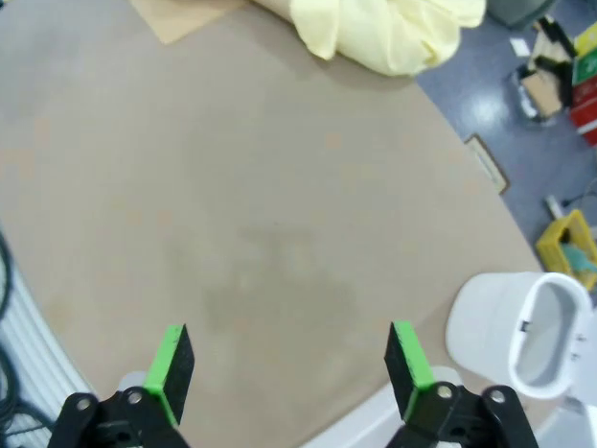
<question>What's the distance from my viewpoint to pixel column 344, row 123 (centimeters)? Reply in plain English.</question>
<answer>Along the camera's viewing axis, pixel column 344, row 123 is 42.4 centimeters out.</answer>
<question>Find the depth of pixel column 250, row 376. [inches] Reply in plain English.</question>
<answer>Seen from the camera, pixel column 250, row 376 lies at a depth of 14.8 inches.</answer>
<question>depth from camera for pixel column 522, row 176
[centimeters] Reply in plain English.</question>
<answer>Looking through the camera, pixel column 522, row 176 is about 145.8 centimeters away.</answer>
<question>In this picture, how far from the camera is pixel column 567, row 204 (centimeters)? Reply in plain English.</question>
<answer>Looking through the camera, pixel column 567, row 204 is about 147.2 centimeters away.</answer>
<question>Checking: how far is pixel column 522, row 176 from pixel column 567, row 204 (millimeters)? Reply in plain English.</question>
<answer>distance from pixel column 522, row 176 to pixel column 567, row 204 is roughly 366 millimeters</answer>
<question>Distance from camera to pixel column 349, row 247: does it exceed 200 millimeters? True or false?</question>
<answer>True.</answer>
